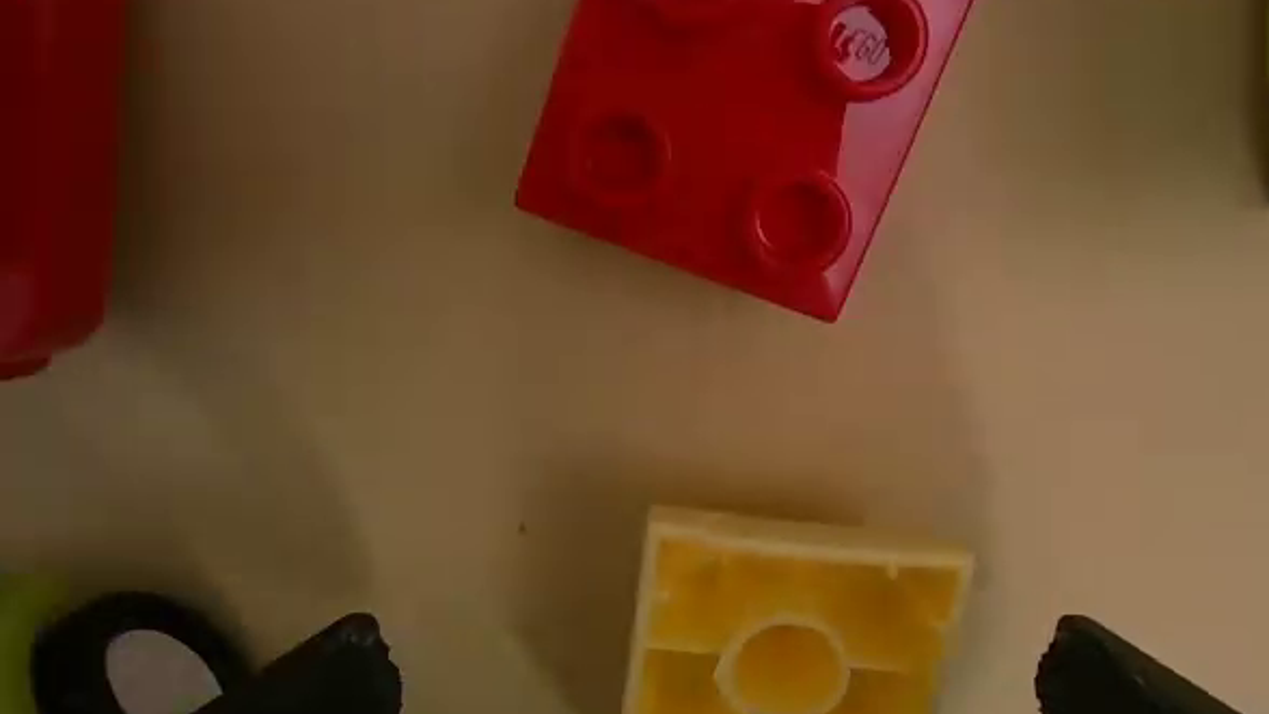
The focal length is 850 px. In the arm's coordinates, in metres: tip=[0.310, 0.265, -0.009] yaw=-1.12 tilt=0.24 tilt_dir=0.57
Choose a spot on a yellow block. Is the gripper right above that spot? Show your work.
Yellow block: pixel (778, 697)
Where the gripper would land: (713, 663)
Gap right in the image ~ 0.008 m
Gap up in the image ~ 0.000 m
Image right, in the arm's axes = (cos(yaw), sin(yaw)) = (cos(-1.12), sin(-1.12)) = (0.436, -0.900)
Image up, in the arm's axes = (-sin(yaw), cos(yaw)) = (0.900, 0.436)
Move = gap right * image right + gap up * image up = 0.008 * (0.436, -0.900) + 0.000 * (0.900, 0.436) = (0.003, -0.007) m
Goal = tip + move = (0.310, 0.265) + (0.003, -0.007) = (0.313, 0.258) m
Length of the move = sqrt(0.003**2 + (-0.007)**2) = 0.008 m
Lined up (within 0.02 m)? 0.008 < 0.02, so yes
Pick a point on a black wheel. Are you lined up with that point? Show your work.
Black wheel: pixel (156, 676)
Where the gripper would land: (713, 663)
Gap right in the image ~ -0.061 m
Gap up in the image ~ 0.000 m
Image right, in the arm's axes = (cos(yaw), sin(yaw)) = (cos(-1.12), sin(-1.12)) = (0.436, -0.900)
Image up, in the arm's axes = (-sin(yaw), cos(yaw)) = (0.900, 0.436)
Move = gap right * image right + gap up * image up = -0.061 * (0.436, -0.900) + 0.000 * (0.900, 0.436) = (-0.027, 0.055) m
Goal = tip + move = (0.310, 0.265) + (-0.027, 0.055) = (0.283, 0.320) m
Length of the move = sqrt((-0.027)**2 + 0.055**2) = 0.061 m
Lined up (within 0.02 m)? 0.061 >= 0.02, so no
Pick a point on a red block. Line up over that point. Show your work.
Red block: pixel (778, 35)
Where the gripper would land: (713, 663)
Gap right in the image ~ 0.006 m
Gap up in the image ~ 0.066 m
Image right, in the arm's axes = (cos(yaw), sin(yaw)) = (cos(-1.12), sin(-1.12)) = (0.436, -0.900)
Image up, in the arm's axes = (-sin(yaw), cos(yaw)) = (0.900, 0.436)
Move = gap right * image right + gap up * image up = 0.006 * (0.436, -0.900) + 0.066 * (0.900, 0.436) = (0.062, 0.023) m
Goal = tip + move = (0.310, 0.265) + (0.062, 0.023) = (0.372, 0.288) m
Length of the move = sqrt(0.062**2 + 0.023**2) = 0.066 m
Already lined up (within 0.02 m)? 0.066 >= 0.02, so no
